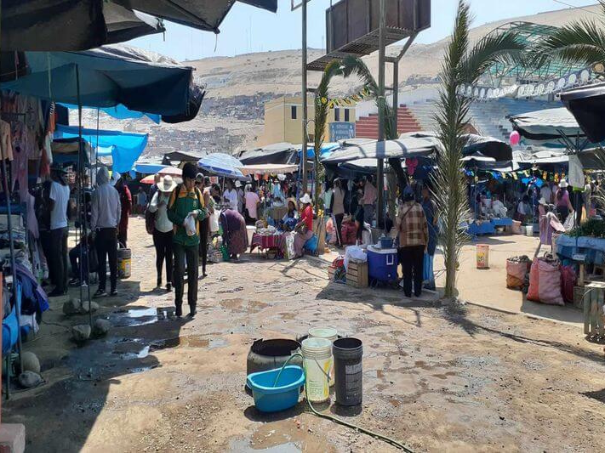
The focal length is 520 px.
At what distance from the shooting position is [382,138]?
11.1m

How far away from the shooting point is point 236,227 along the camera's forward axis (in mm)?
11626

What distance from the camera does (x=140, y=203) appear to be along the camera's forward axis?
25085 mm

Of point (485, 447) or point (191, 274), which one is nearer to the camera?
point (485, 447)

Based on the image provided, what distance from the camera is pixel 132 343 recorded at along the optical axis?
5.94 metres

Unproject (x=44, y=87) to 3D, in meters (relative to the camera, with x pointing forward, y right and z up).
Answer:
(6.98, -3.44, 1.85)

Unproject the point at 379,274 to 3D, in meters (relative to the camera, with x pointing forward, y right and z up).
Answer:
(8.68, 1.30, -0.81)

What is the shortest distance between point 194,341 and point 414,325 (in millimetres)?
2744

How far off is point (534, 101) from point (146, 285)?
3235cm

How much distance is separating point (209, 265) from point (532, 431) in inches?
324

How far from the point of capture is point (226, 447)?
363cm

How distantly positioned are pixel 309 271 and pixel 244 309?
3217 millimetres

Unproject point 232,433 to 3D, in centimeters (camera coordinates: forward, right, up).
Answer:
(383, -51, -152)

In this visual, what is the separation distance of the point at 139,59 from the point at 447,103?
14.6 feet

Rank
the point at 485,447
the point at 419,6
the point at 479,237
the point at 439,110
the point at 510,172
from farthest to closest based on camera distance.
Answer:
1. the point at 510,172
2. the point at 479,237
3. the point at 419,6
4. the point at 439,110
5. the point at 485,447

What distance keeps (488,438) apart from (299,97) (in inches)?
1876

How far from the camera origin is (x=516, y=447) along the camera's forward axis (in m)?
3.58

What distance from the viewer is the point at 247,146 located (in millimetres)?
67206

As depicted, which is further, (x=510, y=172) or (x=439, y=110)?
(x=510, y=172)

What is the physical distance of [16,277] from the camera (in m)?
4.93

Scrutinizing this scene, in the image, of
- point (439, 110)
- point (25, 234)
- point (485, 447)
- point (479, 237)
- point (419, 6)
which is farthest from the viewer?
point (479, 237)

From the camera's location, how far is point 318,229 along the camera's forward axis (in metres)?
12.3

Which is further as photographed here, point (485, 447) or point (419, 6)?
point (419, 6)
